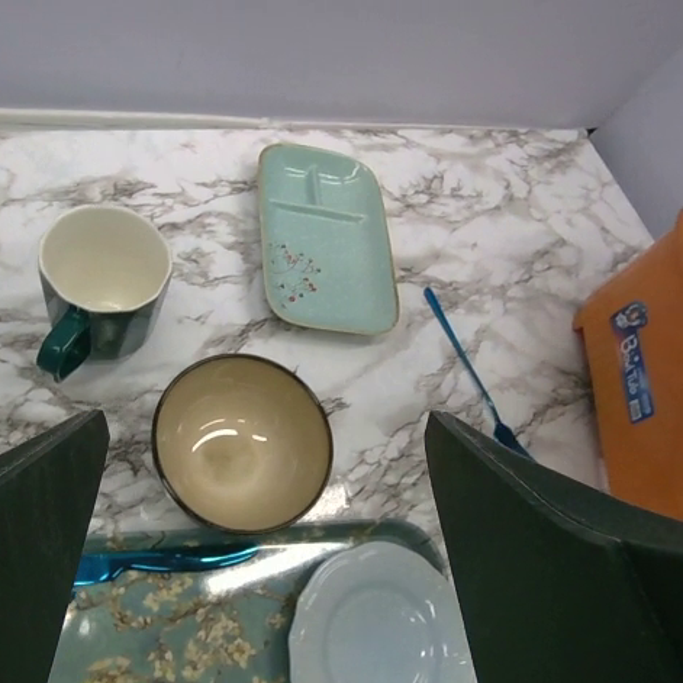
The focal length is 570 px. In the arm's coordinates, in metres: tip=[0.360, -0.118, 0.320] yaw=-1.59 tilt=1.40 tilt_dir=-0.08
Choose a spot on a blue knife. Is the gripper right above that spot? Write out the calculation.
Blue knife: pixel (190, 559)
Spot straight below the gripper: (146, 580)
Gap right in the picture ≈ 0.029 m
Gap up in the picture ≈ 0.016 m
Picture right, in the arm's axes = (cos(yaw), sin(yaw)) = (cos(-1.59), sin(-1.59)) = (-0.019, -1.000)
Picture up, in the arm's axes = (-sin(yaw), cos(yaw)) = (1.000, -0.019)
Move = gap right × picture right + gap up × picture up = 0.029 × (-0.019, -1.000) + 0.016 × (1.000, -0.019) = (0.015, -0.029) m
Target = tip + move = (0.360, -0.118) + (0.015, -0.029) = (0.375, -0.147) m
Length of the move = √(0.015² + (-0.029)²) = 0.033 m
Lined up (within 0.02 m)? 0.033 ≥ 0.02, so no
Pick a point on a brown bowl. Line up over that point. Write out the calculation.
Brown bowl: pixel (242, 443)
Spot straight below the gripper: (146, 580)
Gap right in the picture ≈ 0.061 m
Gap up in the picture ≈ 0.103 m
Picture right, in the arm's axes = (cos(yaw), sin(yaw)) = (cos(-1.59), sin(-1.59)) = (-0.019, -1.000)
Picture up, in the arm's axes = (-sin(yaw), cos(yaw)) = (1.000, -0.019)
Move = gap right × picture right + gap up × picture up = 0.061 × (-0.019, -1.000) + 0.103 × (1.000, -0.019) = (0.102, -0.063) m
Target = tip + move = (0.360, -0.118) + (0.102, -0.063) = (0.462, -0.181) m
Length of the move = √(0.102² + (-0.063)²) = 0.120 m
Lined up already (within 0.02 m)? 0.120 ≥ 0.02, so no
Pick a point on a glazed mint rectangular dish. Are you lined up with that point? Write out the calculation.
Glazed mint rectangular dish: pixel (329, 271)
Spot straight below the gripper: (146, 580)
Gap right in the picture ≈ 0.140 m
Gap up in the picture ≈ 0.291 m
Picture right, in the arm's axes = (cos(yaw), sin(yaw)) = (cos(-1.59), sin(-1.59)) = (-0.019, -1.000)
Picture up, in the arm's axes = (-sin(yaw), cos(yaw)) = (1.000, -0.019)
Move = gap right × picture right + gap up × picture up = 0.140 × (-0.019, -1.000) + 0.291 × (1.000, -0.019) = (0.288, -0.146) m
Target = tip + move = (0.360, -0.118) + (0.288, -0.146) = (0.648, -0.264) m
Length of the move = √(0.288² + (-0.146)²) = 0.323 m
Lined up (within 0.02 m)? 0.323 ≥ 0.02, so no
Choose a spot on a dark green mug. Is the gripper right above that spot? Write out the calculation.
Dark green mug: pixel (103, 257)
Spot straight below the gripper: (146, 580)
Gap right in the picture ≈ -0.063 m
Gap up in the picture ≈ 0.190 m
Picture right, in the arm's axes = (cos(yaw), sin(yaw)) = (cos(-1.59), sin(-1.59)) = (-0.019, -1.000)
Picture up, in the arm's axes = (-sin(yaw), cos(yaw)) = (1.000, -0.019)
Move = gap right × picture right + gap up × picture up = -0.063 × (-0.019, -1.000) + 0.190 × (1.000, -0.019) = (0.191, 0.059) m
Target = tip + move = (0.360, -0.118) + (0.191, 0.059) = (0.551, -0.059) m
Length of the move = √(0.191² + 0.059²) = 0.200 m
Lined up (within 0.02 m)? 0.200 ≥ 0.02, so no
